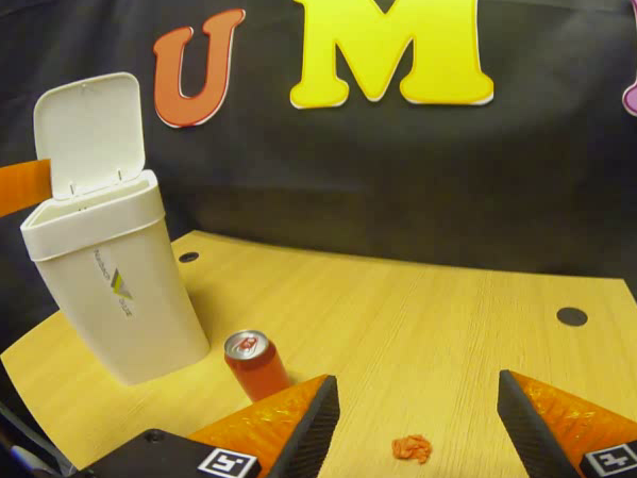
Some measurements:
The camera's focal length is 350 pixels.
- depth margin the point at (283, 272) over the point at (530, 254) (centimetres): 18.4
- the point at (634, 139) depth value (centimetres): 31.9
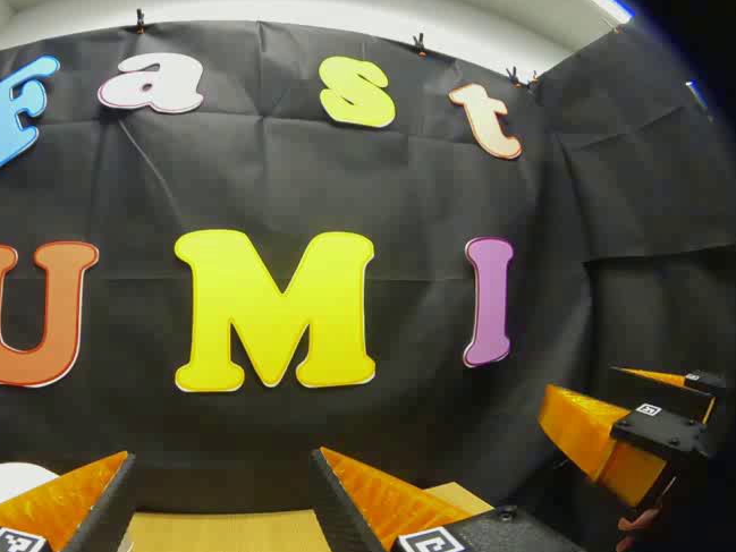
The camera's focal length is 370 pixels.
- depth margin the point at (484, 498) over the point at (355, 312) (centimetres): 9.2
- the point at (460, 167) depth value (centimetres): 76.0
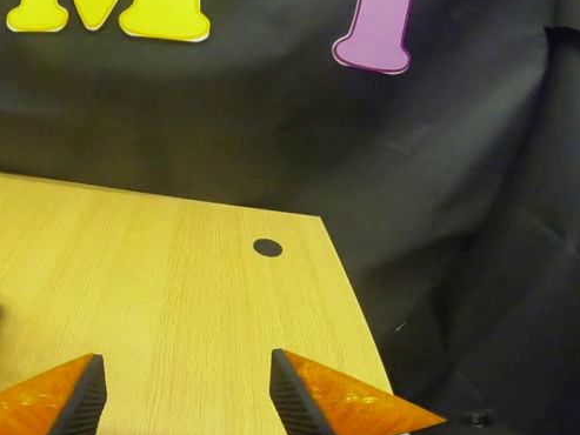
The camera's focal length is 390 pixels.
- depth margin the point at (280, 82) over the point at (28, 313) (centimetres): 20.8
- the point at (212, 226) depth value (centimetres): 65.7
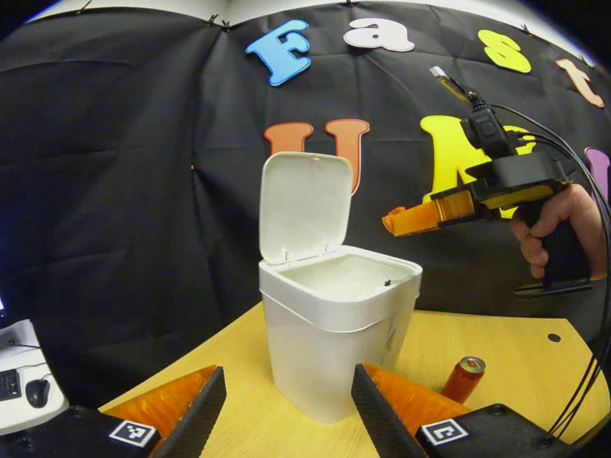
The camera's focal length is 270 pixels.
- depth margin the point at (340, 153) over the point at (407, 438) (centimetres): 63.2
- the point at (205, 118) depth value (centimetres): 77.5
